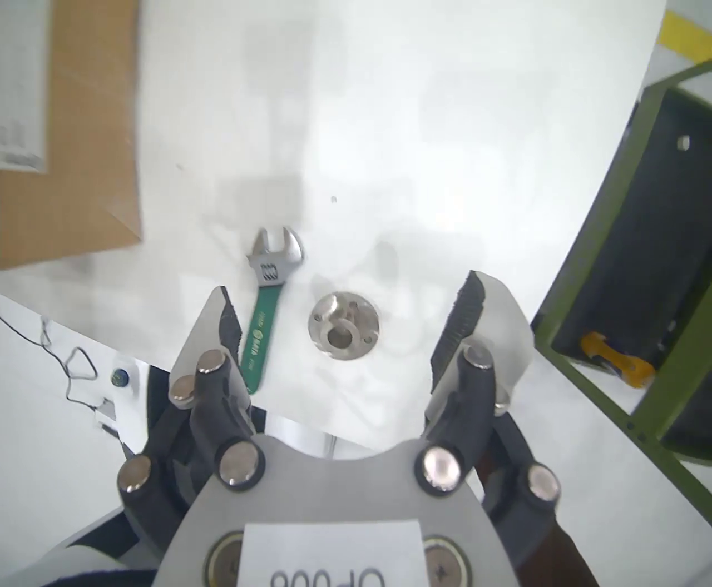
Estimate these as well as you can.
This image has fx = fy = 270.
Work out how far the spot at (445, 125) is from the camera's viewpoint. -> 16.5 cm.
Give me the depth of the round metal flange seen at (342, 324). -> 19.2 cm.
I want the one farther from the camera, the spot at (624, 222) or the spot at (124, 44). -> The spot at (624, 222).
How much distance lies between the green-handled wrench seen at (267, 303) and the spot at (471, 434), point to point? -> 17.7 cm.
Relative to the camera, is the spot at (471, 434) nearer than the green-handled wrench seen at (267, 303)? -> Yes.
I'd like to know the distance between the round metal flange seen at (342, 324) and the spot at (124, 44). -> 25.4 cm.
